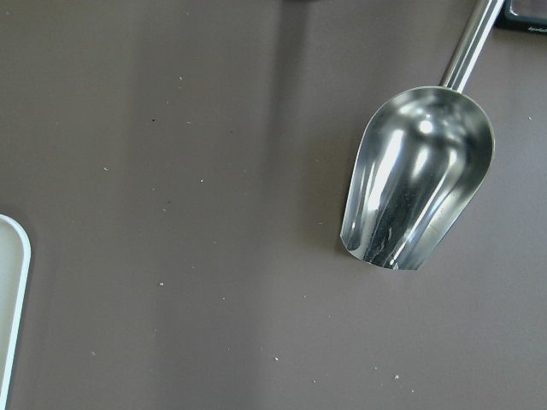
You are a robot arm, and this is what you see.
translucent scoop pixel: translucent scoop not found
estimated 3D distance, the point at (269, 255) to the point at (128, 67): 20.7 centimeters
steel scoop position in the image: (419, 184)
